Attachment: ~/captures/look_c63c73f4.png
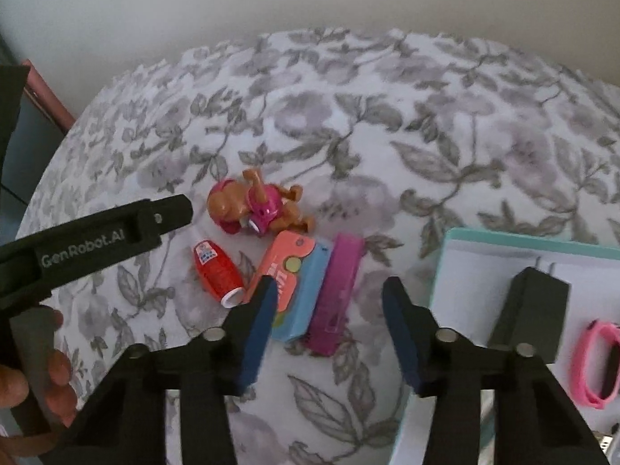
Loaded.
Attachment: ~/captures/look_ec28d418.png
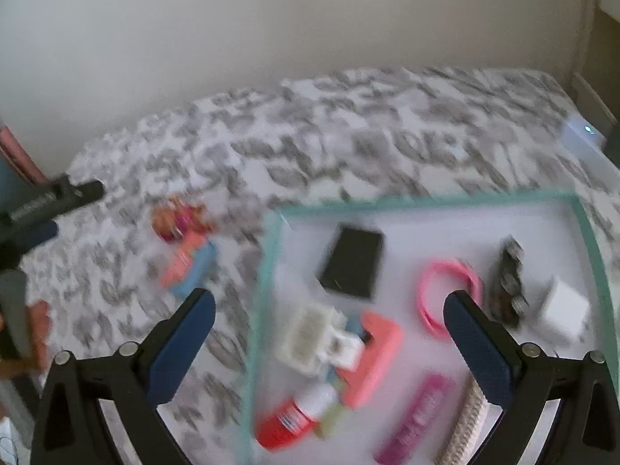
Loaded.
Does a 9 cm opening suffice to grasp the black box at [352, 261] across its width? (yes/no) yes
